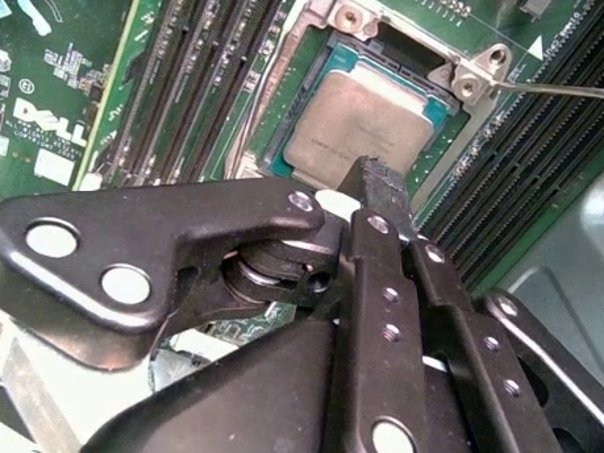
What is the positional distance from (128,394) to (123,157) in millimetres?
139

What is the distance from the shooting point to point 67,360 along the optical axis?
6.9 centimetres

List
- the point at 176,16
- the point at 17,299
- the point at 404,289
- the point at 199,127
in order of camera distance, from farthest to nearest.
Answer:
the point at 199,127 > the point at 176,16 > the point at 404,289 > the point at 17,299

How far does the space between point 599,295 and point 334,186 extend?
0.326ft

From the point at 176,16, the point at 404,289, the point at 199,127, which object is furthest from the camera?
the point at 199,127

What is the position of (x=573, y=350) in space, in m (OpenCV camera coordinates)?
(0.094, 0.043, 0.174)

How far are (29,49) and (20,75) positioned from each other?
0.42 inches

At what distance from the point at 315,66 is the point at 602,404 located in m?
0.129

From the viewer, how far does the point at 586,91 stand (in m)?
0.131

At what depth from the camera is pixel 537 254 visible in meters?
0.209

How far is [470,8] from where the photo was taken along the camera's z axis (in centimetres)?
16.3

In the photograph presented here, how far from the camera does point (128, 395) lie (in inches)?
2.67

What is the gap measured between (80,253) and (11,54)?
0.141 metres

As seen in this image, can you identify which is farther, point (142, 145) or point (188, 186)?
point (142, 145)

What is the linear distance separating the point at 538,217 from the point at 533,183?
0.65 inches

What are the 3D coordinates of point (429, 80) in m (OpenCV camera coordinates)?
(0.043, -0.049, 0.174)

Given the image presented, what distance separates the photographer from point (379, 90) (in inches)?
6.73

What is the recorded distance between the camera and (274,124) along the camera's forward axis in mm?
186

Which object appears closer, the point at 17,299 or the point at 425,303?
the point at 17,299

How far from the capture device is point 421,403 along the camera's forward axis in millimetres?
71

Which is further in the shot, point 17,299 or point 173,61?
point 173,61

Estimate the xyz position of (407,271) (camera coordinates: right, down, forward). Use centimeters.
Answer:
(2.5, 1.1, 12.1)

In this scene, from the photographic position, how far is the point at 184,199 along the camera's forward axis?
0.094 metres
